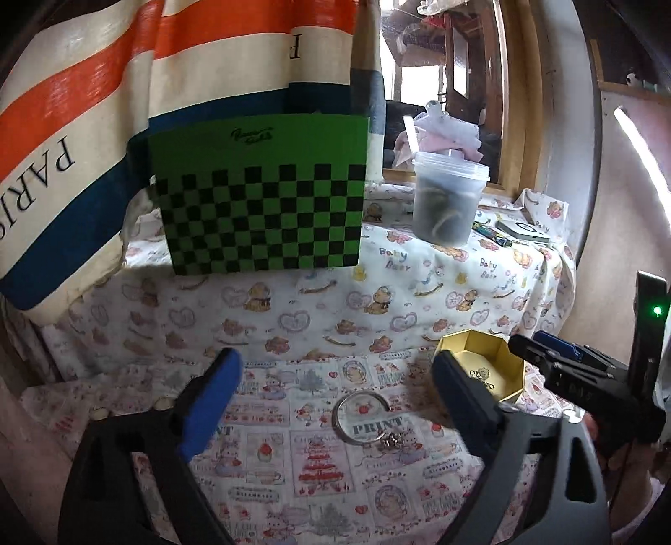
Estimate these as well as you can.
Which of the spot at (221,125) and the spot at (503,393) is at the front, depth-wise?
the spot at (221,125)
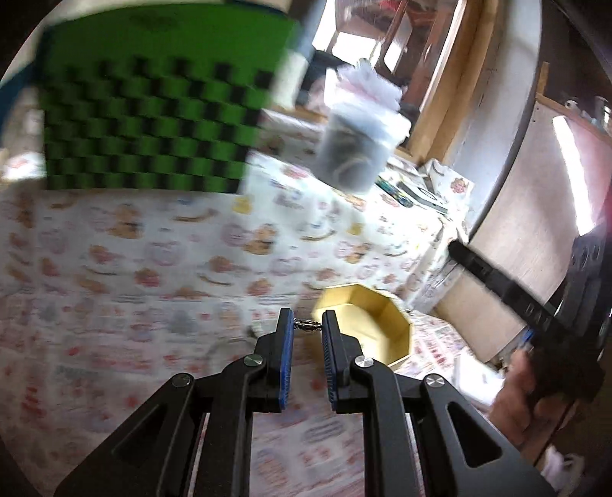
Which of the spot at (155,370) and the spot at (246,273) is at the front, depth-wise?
the spot at (155,370)
